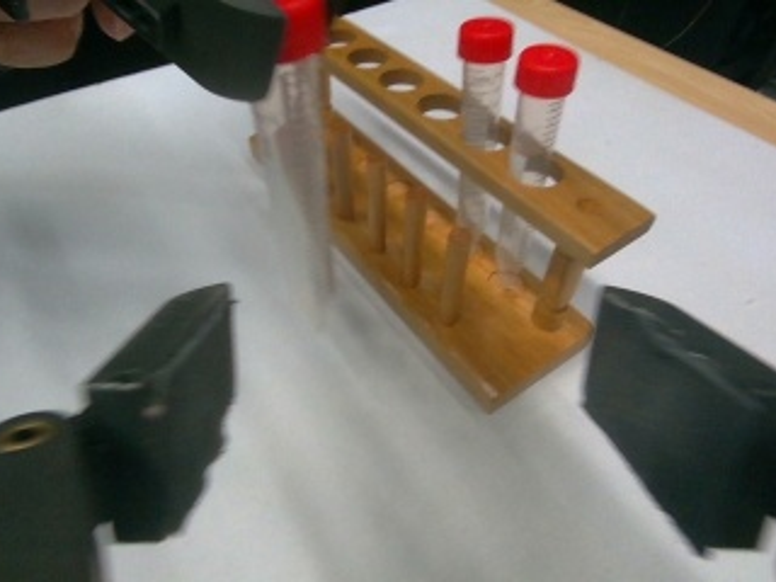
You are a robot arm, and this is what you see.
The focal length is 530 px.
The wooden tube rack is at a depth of 24.9 cm.
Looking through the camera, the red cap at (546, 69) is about 17.9 cm away.
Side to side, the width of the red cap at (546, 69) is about 1.9 cm.
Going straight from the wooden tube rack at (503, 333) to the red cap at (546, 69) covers 11.9 cm.
